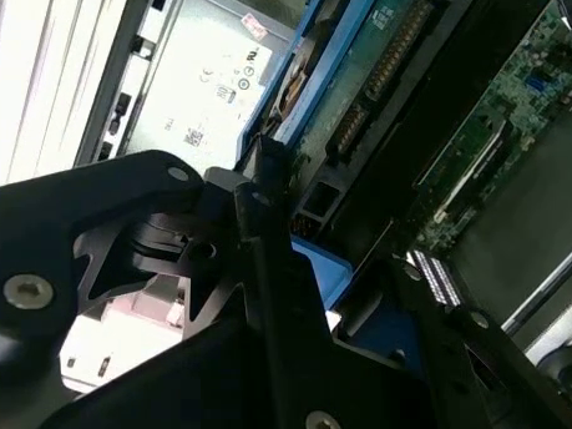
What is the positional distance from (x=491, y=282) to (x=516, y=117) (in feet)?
0.510

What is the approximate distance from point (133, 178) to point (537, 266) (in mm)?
360

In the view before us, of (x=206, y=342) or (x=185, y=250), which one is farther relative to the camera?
(x=185, y=250)

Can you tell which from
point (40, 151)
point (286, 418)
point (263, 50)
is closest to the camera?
point (286, 418)

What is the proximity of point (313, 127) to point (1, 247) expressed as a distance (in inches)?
3.68

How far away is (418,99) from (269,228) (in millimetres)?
49

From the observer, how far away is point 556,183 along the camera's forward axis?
1.344 ft

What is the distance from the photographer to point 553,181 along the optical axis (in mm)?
414

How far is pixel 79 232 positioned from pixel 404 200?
81 mm

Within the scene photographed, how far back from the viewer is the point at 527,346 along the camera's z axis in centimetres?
38.4

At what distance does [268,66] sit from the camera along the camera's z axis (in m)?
0.290

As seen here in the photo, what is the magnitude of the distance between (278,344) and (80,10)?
0.430 m

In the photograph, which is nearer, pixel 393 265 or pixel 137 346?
pixel 393 265

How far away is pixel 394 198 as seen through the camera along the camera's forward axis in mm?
129

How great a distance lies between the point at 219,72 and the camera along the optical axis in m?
0.291

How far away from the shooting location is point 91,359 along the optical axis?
62.1 centimetres

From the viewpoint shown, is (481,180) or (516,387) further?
(481,180)

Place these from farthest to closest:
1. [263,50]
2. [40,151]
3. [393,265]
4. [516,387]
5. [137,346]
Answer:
[137,346] → [40,151] → [263,50] → [393,265] → [516,387]

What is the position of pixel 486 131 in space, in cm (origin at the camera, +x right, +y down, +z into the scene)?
(16.3, -6.7, 40.1)

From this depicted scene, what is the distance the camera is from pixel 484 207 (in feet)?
1.650

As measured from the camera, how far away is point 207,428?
6.7cm

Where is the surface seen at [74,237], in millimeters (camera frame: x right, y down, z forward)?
(-36, 4, 82)

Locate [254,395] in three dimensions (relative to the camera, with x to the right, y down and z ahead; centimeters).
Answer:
(-0.5, 2.7, 7.3)
